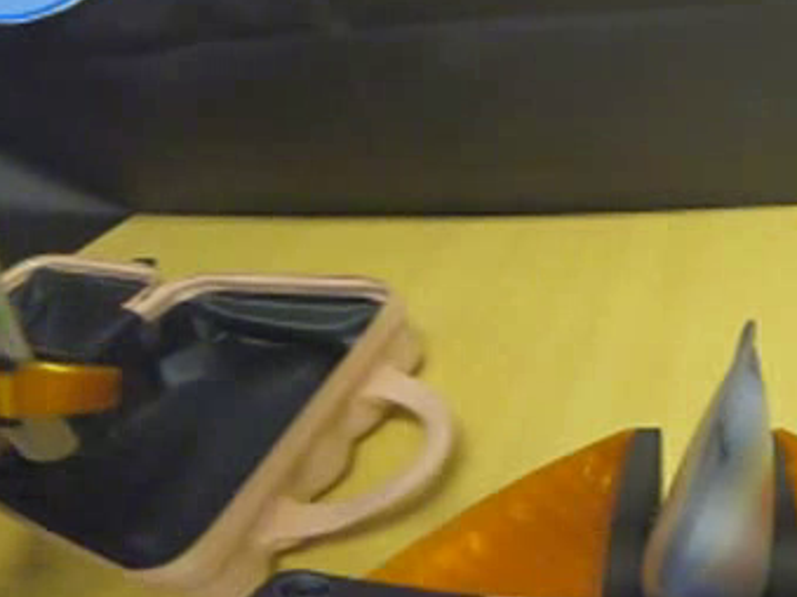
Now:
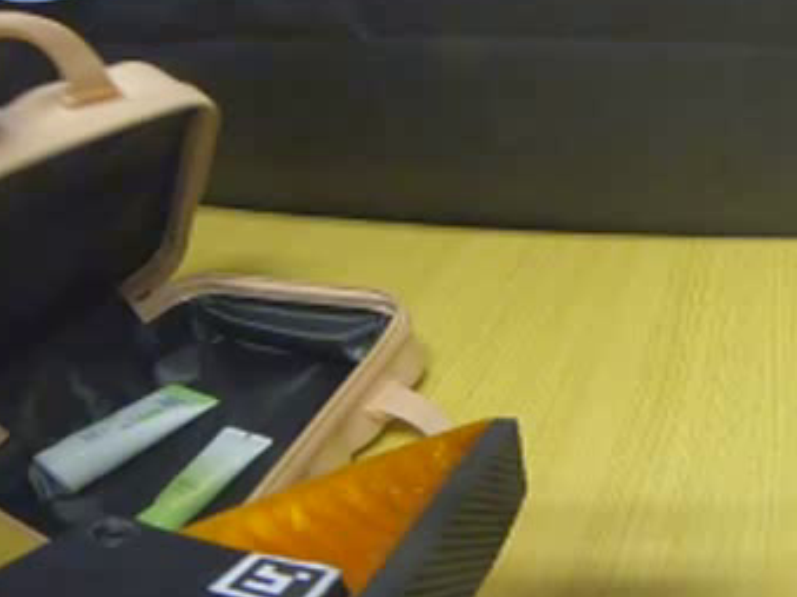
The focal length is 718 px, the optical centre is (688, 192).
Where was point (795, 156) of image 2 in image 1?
[774, 119]
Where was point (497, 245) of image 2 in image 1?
[488, 232]
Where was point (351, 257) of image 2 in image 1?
[351, 252]
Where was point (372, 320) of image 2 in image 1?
[366, 308]
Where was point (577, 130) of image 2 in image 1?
[553, 109]
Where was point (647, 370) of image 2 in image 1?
[638, 341]
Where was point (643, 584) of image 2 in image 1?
hidden
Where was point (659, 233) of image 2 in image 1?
[648, 208]
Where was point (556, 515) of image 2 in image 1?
hidden
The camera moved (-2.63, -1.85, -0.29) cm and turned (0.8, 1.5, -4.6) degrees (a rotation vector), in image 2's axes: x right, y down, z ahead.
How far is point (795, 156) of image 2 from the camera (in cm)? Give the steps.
In image 1: (774, 119)
Lens distortion: too large to triangulate
Estimated depth ≈ 53.2 cm
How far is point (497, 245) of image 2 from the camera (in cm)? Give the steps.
In image 1: (488, 232)
Lens distortion: too large to triangulate
Estimated depth ≈ 58.8 cm
